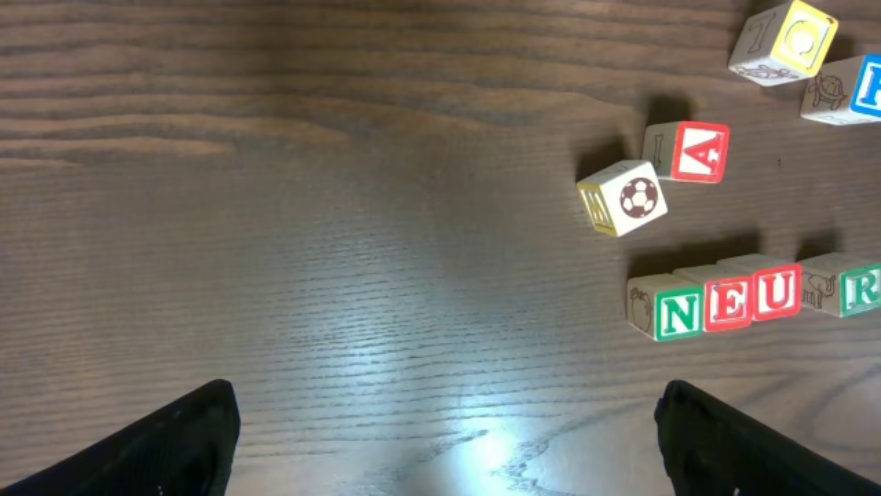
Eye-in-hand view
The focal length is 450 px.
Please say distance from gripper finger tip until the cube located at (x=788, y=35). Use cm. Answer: 26.2 centimetres
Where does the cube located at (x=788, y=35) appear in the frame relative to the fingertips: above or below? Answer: above
